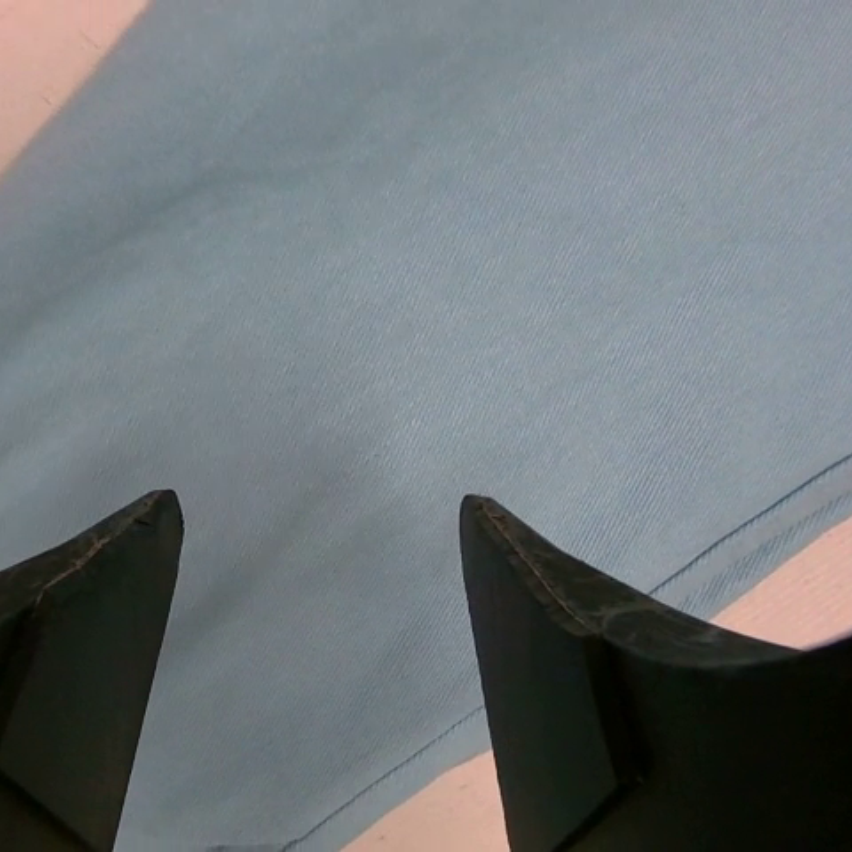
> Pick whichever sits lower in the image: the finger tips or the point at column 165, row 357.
The finger tips.
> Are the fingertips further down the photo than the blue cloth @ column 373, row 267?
Yes.
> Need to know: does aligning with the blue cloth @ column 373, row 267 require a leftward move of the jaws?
No.
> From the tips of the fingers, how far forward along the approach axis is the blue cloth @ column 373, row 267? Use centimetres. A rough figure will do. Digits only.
9
